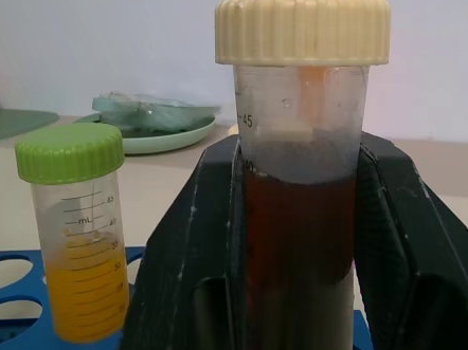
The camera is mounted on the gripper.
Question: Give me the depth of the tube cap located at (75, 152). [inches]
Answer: 4.9 in

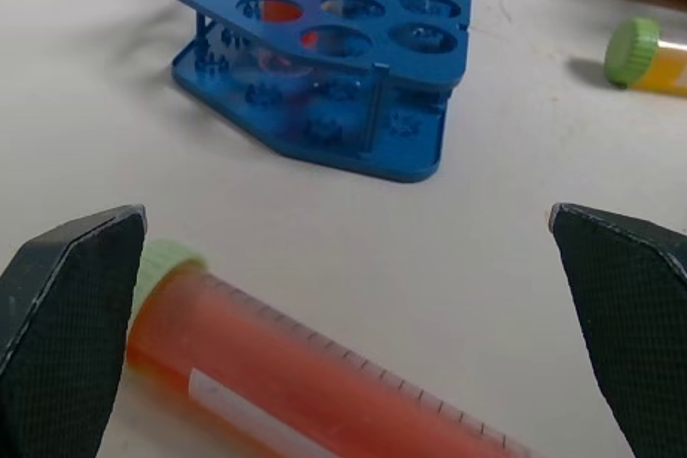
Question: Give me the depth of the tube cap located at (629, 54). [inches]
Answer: 12.0 in

